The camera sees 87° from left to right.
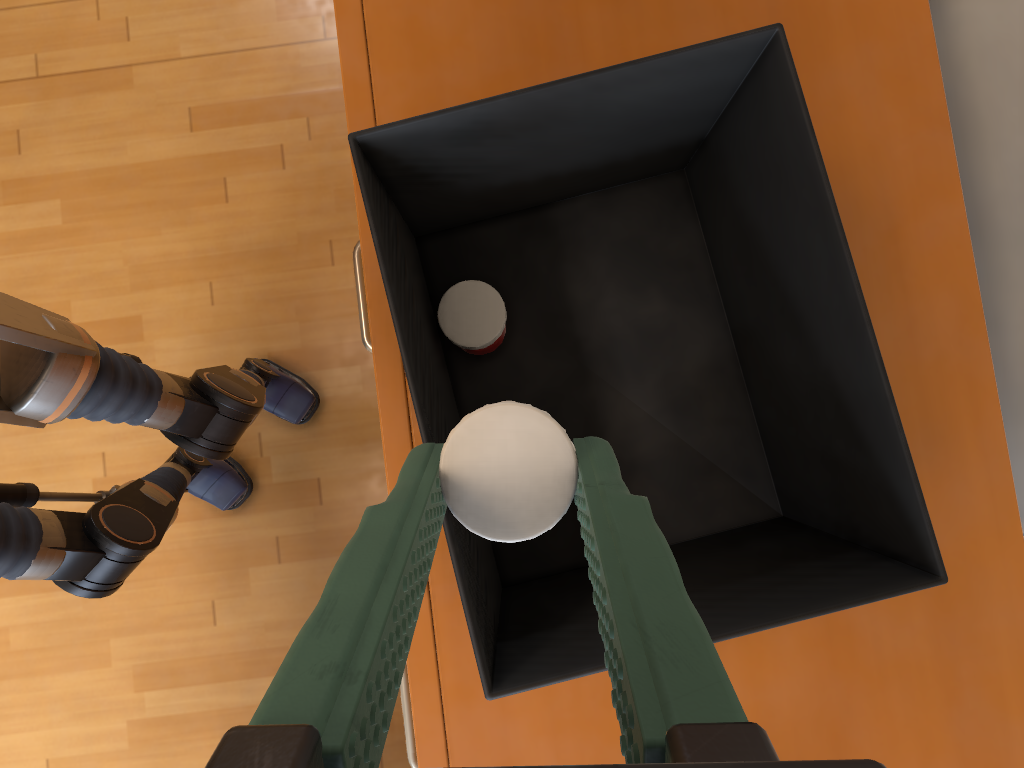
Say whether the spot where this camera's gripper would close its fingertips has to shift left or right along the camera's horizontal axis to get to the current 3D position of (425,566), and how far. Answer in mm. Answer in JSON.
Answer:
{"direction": "left", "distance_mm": 19}

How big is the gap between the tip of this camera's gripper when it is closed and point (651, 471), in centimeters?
20.2

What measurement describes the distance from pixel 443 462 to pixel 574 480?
0.036m

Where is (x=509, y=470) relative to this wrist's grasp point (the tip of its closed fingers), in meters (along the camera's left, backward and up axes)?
(0.000, 0.020, 0.002)

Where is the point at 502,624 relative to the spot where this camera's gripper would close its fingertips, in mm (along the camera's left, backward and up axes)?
(5, -116, -101)

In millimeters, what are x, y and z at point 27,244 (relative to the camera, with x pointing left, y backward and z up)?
(1206, -1343, 347)

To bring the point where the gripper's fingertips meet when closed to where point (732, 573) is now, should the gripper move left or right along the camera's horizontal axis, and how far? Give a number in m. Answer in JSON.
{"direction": "right", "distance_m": 0.111}

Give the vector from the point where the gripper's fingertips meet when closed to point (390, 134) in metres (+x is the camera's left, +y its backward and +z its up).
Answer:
(0.052, -0.065, 0.132)

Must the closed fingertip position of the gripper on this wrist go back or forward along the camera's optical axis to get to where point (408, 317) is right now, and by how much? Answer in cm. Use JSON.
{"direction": "forward", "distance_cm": 8.1}

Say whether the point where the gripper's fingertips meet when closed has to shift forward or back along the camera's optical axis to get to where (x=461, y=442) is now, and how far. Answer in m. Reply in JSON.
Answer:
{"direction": "back", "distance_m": 0.019}

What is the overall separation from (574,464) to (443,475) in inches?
1.41

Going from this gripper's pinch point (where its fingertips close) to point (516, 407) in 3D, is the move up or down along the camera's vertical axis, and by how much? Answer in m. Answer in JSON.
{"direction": "up", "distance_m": 0.019}

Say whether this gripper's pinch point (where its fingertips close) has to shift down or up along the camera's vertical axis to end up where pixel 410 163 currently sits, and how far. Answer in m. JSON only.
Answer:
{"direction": "up", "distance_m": 0.131}

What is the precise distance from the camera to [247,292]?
1.327 metres

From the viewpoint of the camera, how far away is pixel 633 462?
345 mm

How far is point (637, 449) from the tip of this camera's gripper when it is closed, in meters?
0.198

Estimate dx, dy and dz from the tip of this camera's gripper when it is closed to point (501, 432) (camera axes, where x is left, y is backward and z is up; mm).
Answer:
(3, 19, 12)

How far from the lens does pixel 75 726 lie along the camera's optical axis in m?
1.275

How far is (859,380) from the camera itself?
233 millimetres

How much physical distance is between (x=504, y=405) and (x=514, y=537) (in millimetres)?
36
